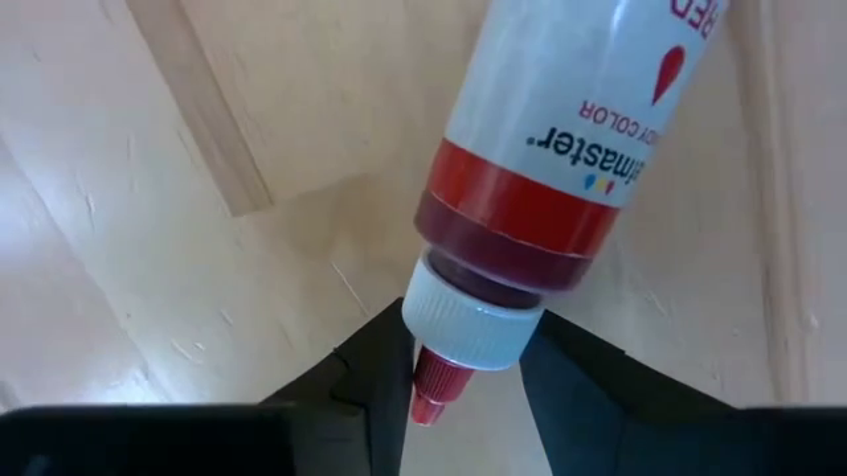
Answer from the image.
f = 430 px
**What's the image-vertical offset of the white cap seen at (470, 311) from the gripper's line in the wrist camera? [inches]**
0.7 in up

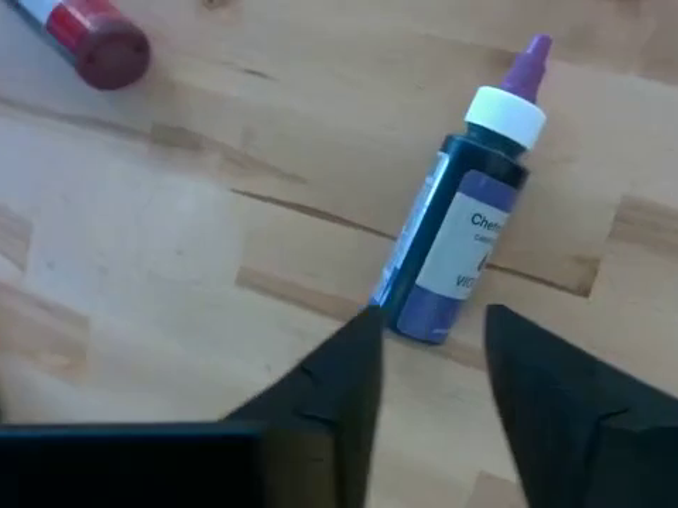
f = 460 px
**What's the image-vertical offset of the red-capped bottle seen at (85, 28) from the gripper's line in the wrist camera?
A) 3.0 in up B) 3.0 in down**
A

